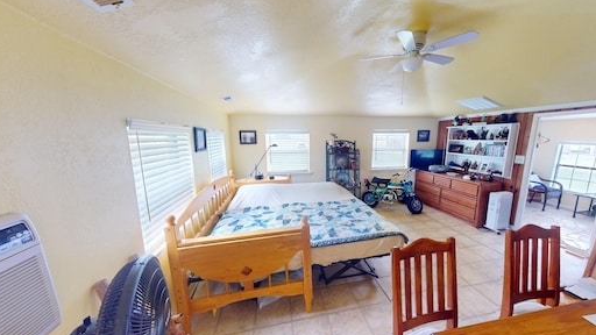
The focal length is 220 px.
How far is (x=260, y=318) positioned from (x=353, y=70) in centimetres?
277

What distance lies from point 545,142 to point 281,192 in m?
6.21

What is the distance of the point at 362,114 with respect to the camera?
4.82 meters

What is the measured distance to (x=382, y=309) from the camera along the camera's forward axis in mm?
2003

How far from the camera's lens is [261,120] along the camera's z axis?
4678 millimetres

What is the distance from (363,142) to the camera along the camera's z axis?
508cm

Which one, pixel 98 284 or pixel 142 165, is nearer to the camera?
pixel 98 284

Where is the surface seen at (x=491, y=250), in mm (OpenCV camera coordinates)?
(2731, 1163, 2855)

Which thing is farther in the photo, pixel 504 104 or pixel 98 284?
pixel 504 104

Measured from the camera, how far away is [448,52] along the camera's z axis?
7.12 feet

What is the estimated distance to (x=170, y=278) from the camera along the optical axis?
2.08 m

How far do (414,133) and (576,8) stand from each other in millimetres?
3966

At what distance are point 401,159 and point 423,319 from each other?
4.55m

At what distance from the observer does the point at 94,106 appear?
1377mm

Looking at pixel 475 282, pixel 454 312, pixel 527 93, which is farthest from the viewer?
pixel 527 93

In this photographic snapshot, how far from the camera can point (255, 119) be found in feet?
15.3

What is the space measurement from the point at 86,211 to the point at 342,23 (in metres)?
1.89

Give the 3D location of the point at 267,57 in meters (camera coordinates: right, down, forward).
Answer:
(-0.24, -0.93, 1.95)

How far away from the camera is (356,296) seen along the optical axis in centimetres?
221

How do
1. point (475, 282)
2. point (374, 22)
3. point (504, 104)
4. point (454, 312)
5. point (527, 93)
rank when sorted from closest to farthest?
point (454, 312) < point (374, 22) < point (475, 282) < point (527, 93) < point (504, 104)

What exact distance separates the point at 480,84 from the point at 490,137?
5.56ft

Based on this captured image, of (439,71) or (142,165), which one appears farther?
(439,71)

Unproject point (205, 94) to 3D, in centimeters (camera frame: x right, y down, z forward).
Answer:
(-107, -87, 281)
